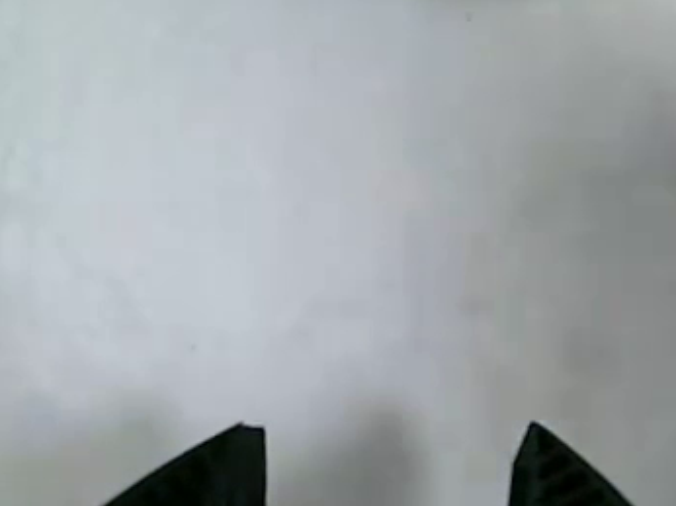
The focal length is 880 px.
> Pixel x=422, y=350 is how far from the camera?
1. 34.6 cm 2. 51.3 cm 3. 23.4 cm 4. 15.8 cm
4
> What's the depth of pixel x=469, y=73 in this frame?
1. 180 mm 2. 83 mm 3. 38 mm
1
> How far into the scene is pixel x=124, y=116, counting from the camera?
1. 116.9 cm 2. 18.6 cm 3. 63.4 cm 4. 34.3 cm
2
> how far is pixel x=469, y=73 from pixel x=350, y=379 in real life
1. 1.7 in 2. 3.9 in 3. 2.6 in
3
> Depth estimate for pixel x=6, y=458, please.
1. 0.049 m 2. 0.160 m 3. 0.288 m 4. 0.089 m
2
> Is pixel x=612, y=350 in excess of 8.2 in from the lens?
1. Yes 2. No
2
